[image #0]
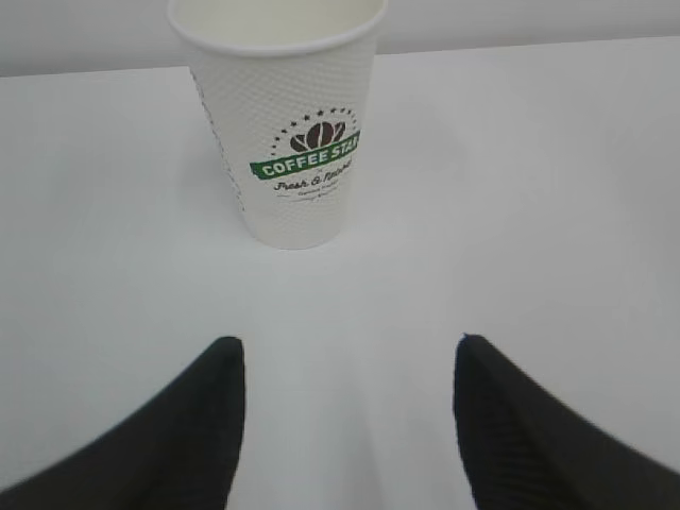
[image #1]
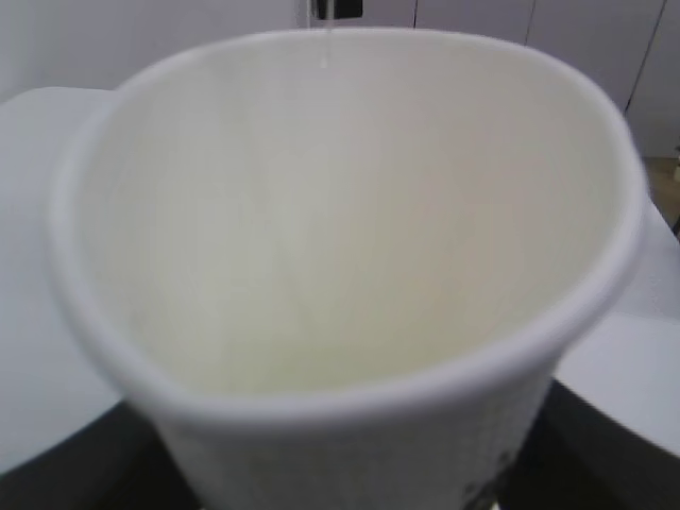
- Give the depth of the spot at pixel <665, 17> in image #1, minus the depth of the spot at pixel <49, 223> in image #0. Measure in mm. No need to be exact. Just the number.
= 886
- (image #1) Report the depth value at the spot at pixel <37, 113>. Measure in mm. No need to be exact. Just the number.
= 469
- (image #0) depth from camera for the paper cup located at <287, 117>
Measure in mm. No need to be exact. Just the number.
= 207
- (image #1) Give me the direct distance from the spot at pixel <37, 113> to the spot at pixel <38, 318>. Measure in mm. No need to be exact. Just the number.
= 275
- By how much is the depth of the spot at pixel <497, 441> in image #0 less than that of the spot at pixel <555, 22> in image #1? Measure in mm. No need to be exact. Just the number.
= 1117
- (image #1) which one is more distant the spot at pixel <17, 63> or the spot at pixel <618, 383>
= spot at pixel <17, 63>
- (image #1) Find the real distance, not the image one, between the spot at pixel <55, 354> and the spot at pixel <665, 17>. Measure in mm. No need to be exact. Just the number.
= 1374
